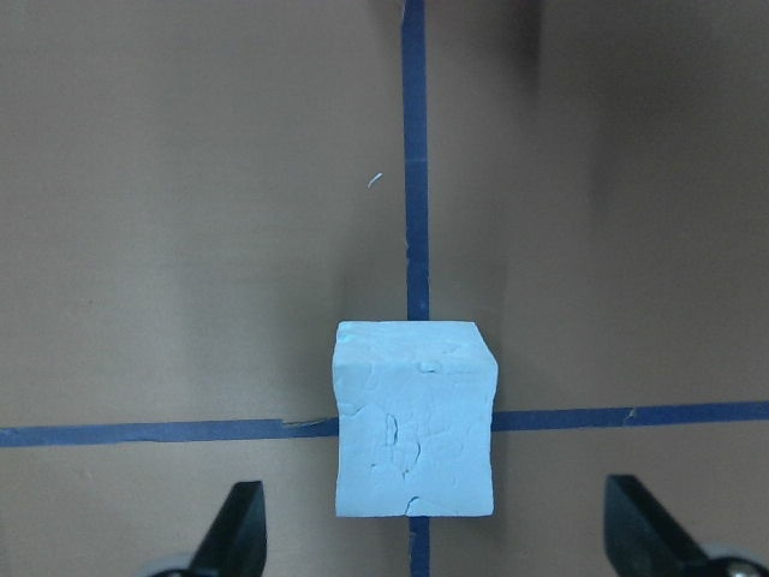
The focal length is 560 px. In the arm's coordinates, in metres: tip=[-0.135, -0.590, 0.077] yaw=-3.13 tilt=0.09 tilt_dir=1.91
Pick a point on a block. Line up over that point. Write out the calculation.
Block: at (415, 381)
Where the gripper would land: (421, 438)
Gap right in the picture ≈ -0.002 m
Gap up in the picture ≈ 0.021 m
Picture right, in the arm's axes = (cos(yaw), sin(yaw)) = (cos(-3.13), sin(-3.13)) = (-1.000, -0.012)
Picture up, in the arm's axes = (-sin(yaw), cos(yaw)) = (0.012, -1.000)
Move = gap right · picture right + gap up · picture up = -0.002 · (-1.000, -0.012) + 0.021 · (0.012, -1.000) = (0.002, -0.021) m
Goal = tip + move = (-0.135, -0.590) + (0.002, -0.021) = (-0.133, -0.611) m
Distance to move = √(0.002² + (-0.021)²) = 0.021 m
Lined up before the move (within 0.02 m)? 0.021 ≥ 0.02, so no
